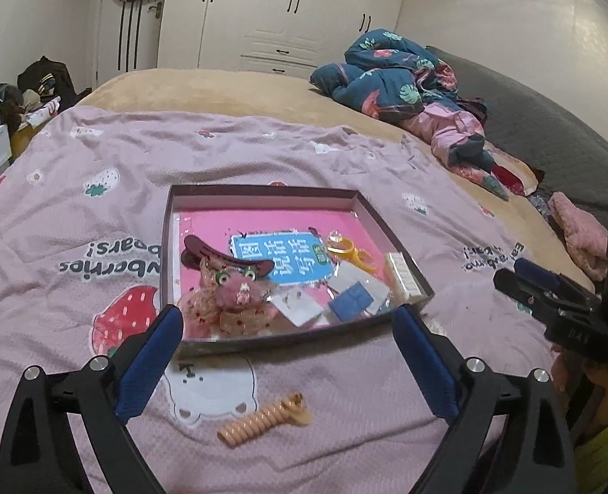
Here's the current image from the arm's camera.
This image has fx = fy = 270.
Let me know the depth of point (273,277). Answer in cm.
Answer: 31 centimetres.
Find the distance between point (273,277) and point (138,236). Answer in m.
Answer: roughly 0.17 metres
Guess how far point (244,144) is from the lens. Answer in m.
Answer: Maybe 0.52 metres.
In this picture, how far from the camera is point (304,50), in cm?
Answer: Somewhere near 216 centimetres.
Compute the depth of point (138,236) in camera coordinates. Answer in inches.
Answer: Its depth is about 11 inches.
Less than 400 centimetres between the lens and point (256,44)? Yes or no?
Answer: yes
